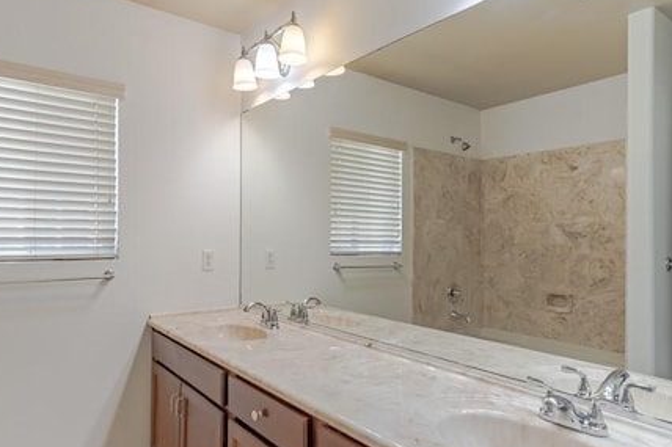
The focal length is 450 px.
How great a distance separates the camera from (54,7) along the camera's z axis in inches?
82.5

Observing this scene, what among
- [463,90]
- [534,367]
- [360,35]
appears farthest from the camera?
[360,35]

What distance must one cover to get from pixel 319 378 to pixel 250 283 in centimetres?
132

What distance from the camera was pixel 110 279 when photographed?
7.20ft

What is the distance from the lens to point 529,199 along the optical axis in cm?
143

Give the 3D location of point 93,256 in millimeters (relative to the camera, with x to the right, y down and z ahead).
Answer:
(-1210, 166, 2153)

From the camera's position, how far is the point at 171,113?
2.45 metres

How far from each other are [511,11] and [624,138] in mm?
540

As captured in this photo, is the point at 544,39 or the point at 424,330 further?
the point at 424,330

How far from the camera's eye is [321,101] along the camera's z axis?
7.25 ft

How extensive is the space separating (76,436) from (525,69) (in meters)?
2.48

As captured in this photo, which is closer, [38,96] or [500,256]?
[500,256]

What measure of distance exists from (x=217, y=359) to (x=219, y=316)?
33.1 inches

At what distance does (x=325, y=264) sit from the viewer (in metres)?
2.19

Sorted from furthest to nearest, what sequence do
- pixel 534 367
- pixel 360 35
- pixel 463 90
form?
pixel 360 35 > pixel 463 90 > pixel 534 367

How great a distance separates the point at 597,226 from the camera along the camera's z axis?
49.9 inches

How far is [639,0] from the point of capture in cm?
121

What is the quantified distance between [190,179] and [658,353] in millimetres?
2179

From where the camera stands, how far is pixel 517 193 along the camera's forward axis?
1457 millimetres

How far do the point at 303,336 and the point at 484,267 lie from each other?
876mm

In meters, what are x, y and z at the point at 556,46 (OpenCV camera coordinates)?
(0.63, -0.51, 1.39)

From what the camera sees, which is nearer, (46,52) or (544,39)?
(544,39)

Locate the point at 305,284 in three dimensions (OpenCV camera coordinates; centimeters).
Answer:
(-16, 32, 230)
